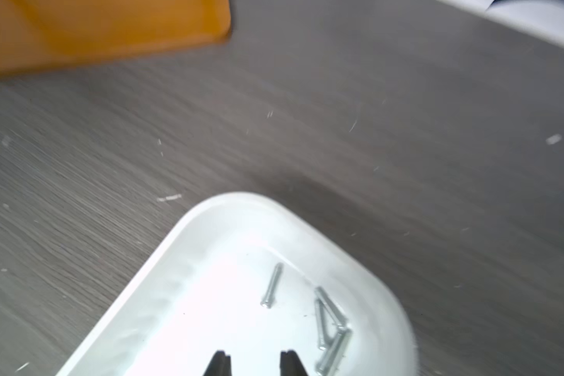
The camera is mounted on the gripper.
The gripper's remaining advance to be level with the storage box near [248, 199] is 81 mm.
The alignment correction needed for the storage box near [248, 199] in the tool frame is 12 mm to the left and 25 mm up.
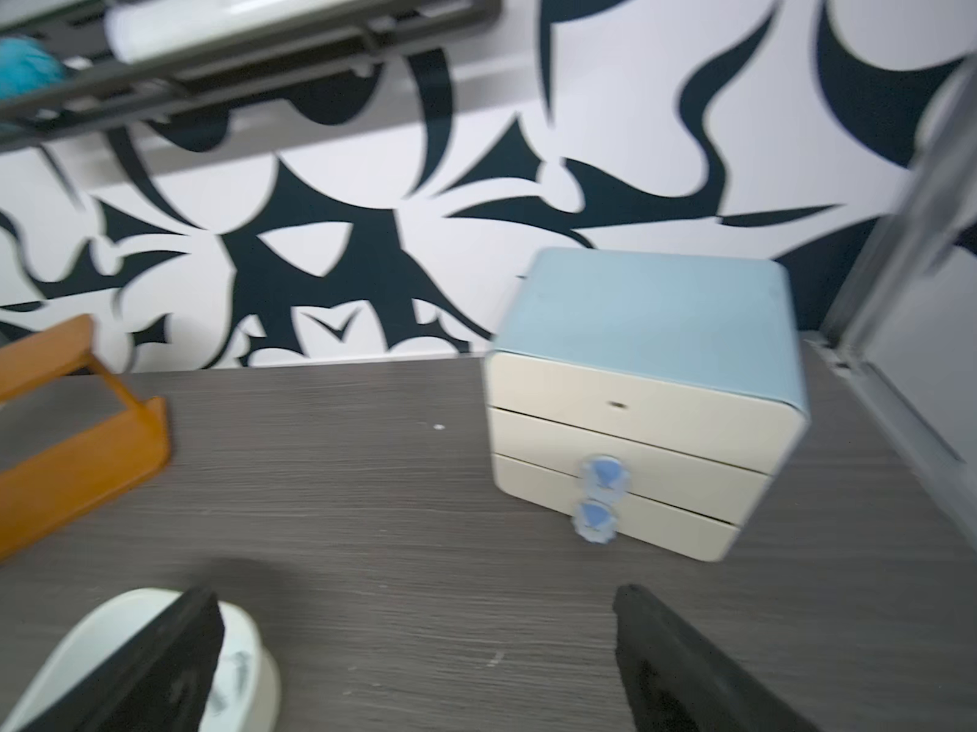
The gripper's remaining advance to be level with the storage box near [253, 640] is 102 mm.
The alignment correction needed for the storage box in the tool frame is 118 mm to the left and 181 mm down.
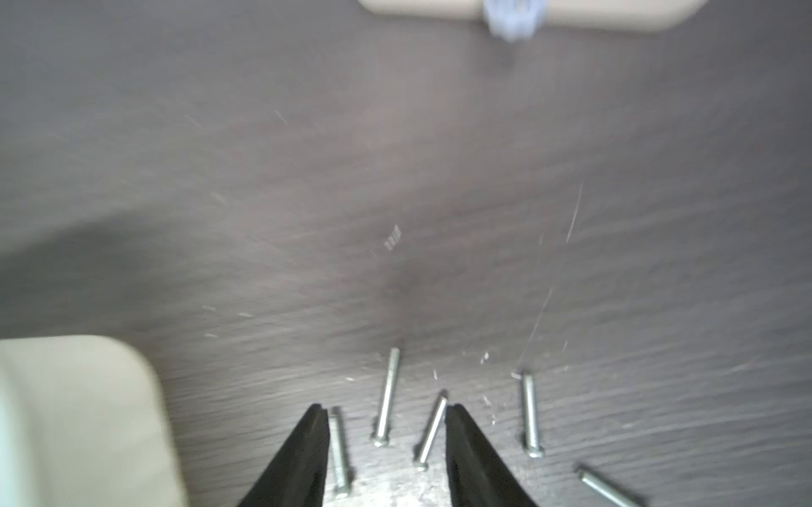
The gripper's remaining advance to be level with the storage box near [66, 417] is 36 mm.
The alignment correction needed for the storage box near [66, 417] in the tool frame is 179 mm to the left and 54 mm down.
